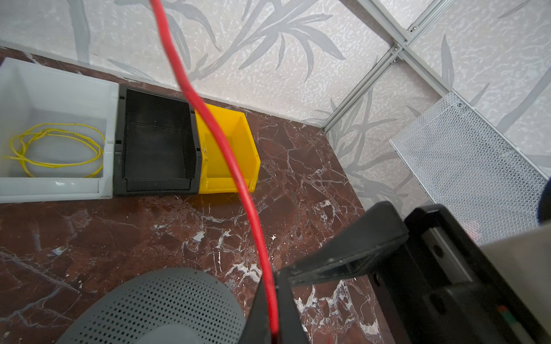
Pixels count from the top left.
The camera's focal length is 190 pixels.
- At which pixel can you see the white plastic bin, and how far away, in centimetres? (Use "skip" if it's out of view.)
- x=59, y=185, 24.9 cm
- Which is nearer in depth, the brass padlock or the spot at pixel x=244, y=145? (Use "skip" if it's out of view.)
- skip
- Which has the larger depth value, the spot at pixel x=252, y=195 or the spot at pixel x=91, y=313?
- the spot at pixel x=252, y=195
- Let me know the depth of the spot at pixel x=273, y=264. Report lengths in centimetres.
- 39.2 cm
